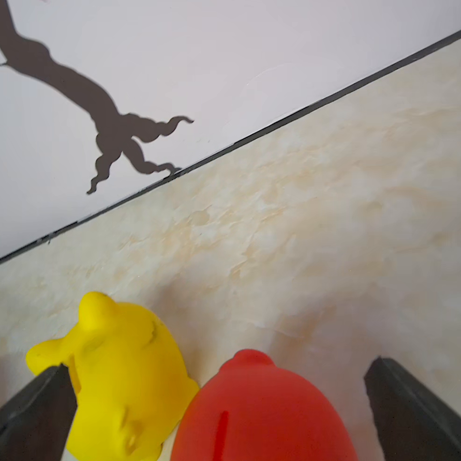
[request] How do I reposition the tool tip sideways and up or down so it's aimed at the red piggy bank at (263,423)?
[reply] right: 0.8 inches, down: 2.5 inches
[request] Still short of the red piggy bank at (263,423) after the jaws advance 1.9 inches straight ahead? True or false?
[reply] false
